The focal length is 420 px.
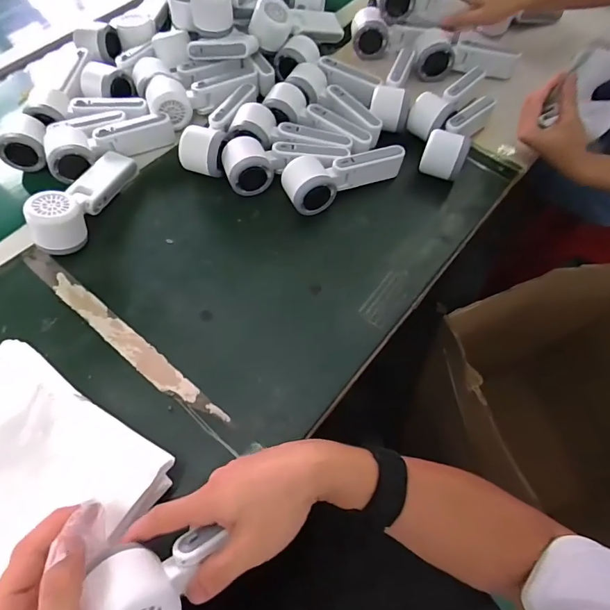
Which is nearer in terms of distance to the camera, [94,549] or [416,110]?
[94,549]

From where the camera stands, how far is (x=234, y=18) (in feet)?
2.15

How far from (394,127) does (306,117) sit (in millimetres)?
128

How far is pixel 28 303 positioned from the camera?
47.8 cm

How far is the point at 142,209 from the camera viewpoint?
0.55 m

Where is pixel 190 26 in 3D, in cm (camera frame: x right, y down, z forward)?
(-17.5, -42.5, 64.0)

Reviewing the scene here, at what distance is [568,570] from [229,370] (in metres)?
0.33

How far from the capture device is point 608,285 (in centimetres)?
75.8

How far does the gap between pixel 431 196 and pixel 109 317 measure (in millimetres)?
443

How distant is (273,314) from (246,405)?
0.354ft

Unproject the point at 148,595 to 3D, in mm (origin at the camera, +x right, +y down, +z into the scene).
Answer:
(-100, 186, 268)

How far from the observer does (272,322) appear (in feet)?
1.57

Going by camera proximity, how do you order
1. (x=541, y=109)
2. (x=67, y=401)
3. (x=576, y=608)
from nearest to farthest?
(x=576, y=608) < (x=67, y=401) < (x=541, y=109)

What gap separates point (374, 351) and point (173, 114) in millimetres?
431

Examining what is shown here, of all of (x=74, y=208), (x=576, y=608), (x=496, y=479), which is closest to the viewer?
(x=576, y=608)

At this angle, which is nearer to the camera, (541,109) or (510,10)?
(541,109)

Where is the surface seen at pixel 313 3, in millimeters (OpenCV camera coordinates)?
(15, -520, 721)

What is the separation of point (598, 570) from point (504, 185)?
0.48 meters

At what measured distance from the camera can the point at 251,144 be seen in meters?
0.56

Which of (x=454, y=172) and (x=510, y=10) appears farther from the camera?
(x=510, y=10)

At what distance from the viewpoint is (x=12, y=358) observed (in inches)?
15.92

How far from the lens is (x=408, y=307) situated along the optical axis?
0.49 m

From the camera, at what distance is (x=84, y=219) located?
51.1 centimetres
